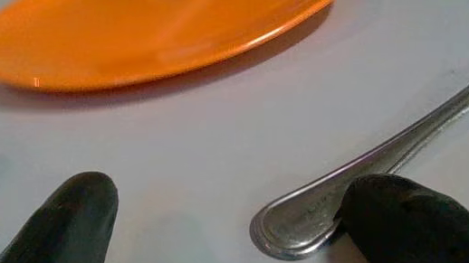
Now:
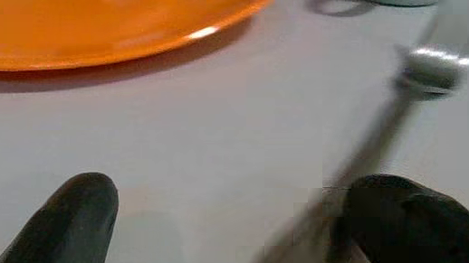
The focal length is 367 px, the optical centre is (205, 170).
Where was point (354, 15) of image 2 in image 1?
out of view
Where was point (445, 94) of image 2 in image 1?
out of view
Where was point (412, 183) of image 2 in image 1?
on the gripper
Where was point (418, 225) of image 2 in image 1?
on the gripper
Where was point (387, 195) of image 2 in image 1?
on the gripper
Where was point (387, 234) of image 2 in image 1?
on the gripper
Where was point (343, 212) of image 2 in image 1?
on the gripper
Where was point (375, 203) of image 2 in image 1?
on the gripper
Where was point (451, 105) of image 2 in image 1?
out of view
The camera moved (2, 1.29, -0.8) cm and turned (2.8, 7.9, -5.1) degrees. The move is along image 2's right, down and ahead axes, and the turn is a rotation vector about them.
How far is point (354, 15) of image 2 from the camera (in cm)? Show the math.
Match in image 1: out of view, so can't triangulate
Estimated depth ≈ 22.7 cm
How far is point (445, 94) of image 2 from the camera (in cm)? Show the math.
Match in image 1: out of view, so can't triangulate
Estimated depth ≈ 15.7 cm
